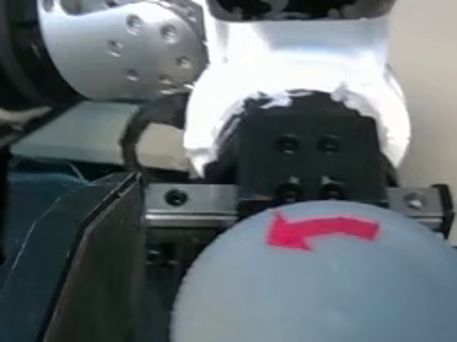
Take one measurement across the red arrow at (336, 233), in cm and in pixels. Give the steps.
Real span ~ 1.8 cm
Edges: (270, 230), (376, 236)
Apparent span = sqrt((376 - 270)**2 + (236 - 230)**2) = 106 px
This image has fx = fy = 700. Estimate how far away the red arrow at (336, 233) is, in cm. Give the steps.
Depth = focal length * real span / apparent span = 700 * 1.8 / 106 = 11.9 cm
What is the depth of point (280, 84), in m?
0.18
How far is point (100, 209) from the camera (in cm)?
10.4
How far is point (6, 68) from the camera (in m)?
0.26
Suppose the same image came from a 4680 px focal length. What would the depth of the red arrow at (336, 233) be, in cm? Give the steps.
Depth = focal length * real span / apparent span = 4680 * 1.8 / 106 = 79.5 cm
